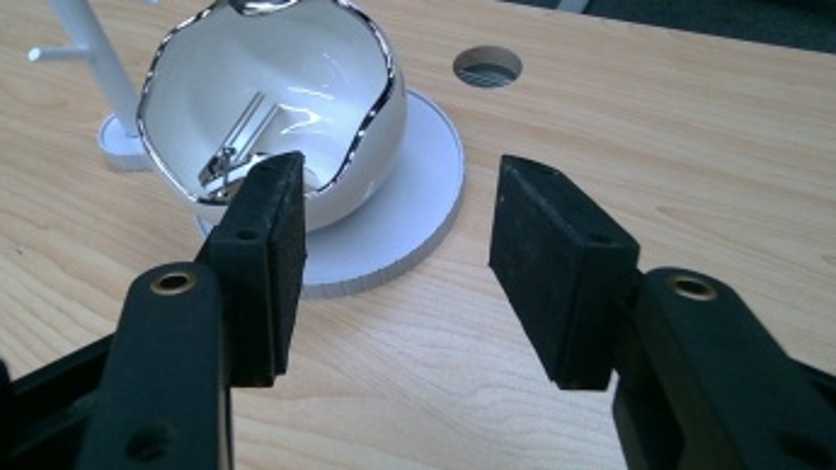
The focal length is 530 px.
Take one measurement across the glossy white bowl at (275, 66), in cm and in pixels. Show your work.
Actual span ≈ 13.5 cm
Edge pixels: (144, 95), (405, 114)
Apparent span = √((405 − 144)² + (114 − 95)²) = 262 px
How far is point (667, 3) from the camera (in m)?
1.460
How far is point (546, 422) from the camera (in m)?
0.230
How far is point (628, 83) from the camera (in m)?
0.360
